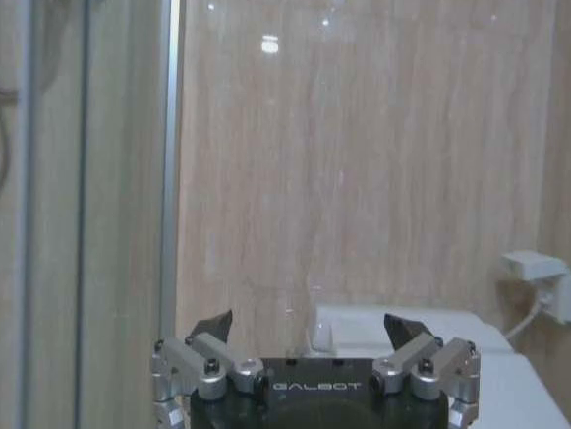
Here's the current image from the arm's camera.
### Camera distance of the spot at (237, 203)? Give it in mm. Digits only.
826

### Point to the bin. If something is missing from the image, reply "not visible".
not visible

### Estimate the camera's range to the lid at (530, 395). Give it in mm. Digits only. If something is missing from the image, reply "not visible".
494

